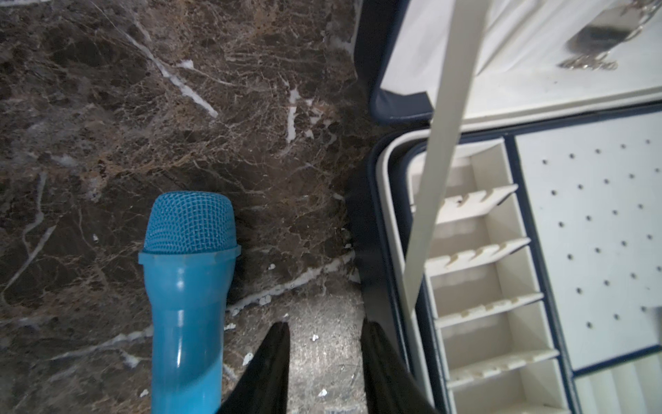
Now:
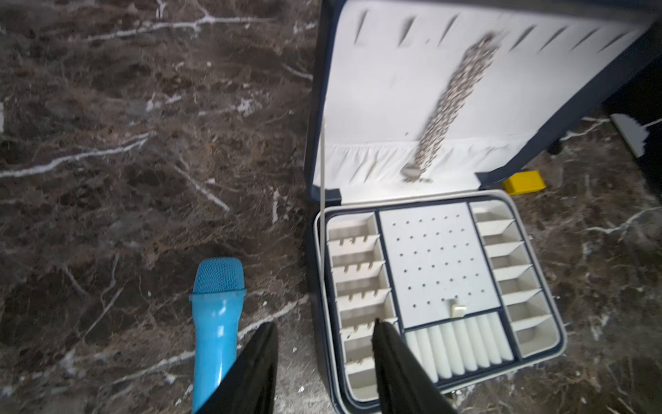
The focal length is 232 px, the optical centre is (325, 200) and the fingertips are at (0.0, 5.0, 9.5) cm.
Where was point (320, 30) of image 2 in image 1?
out of view
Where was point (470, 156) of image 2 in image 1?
out of view
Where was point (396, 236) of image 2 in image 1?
[550, 186]
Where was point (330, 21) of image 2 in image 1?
out of view
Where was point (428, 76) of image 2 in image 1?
out of view
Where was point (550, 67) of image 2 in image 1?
out of view
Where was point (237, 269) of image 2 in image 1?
[219, 214]
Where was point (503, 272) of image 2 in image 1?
out of view
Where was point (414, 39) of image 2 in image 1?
out of view
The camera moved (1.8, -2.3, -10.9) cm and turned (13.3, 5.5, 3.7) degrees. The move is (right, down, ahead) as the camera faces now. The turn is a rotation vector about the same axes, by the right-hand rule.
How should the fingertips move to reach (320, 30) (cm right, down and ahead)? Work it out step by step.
In image 1: out of view, so can't triangulate
Depth by eye ≈ 12.4 cm
Right of the camera ≈ -0.2 cm
Down from the camera ≈ -8.5 cm
From the fingertips = (right, down, depth) − fingertips = (-0.2, -8.5, 12.4) − (0.0, 5.0, 9.5) = (-0.2, -13.5, 2.9) cm
Between the fingers? no
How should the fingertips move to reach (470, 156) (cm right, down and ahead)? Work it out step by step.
In image 1: out of view, so can't triangulate
Depth by eye ≈ 24.6 cm
Right of the camera ≈ 15.4 cm
Down from the camera ≈ -4.4 cm
From the fingertips = (right, down, depth) − fingertips = (15.4, -4.4, 24.6) − (0.0, 5.0, 9.5) = (15.4, -9.4, 15.1) cm
Between the fingers? no
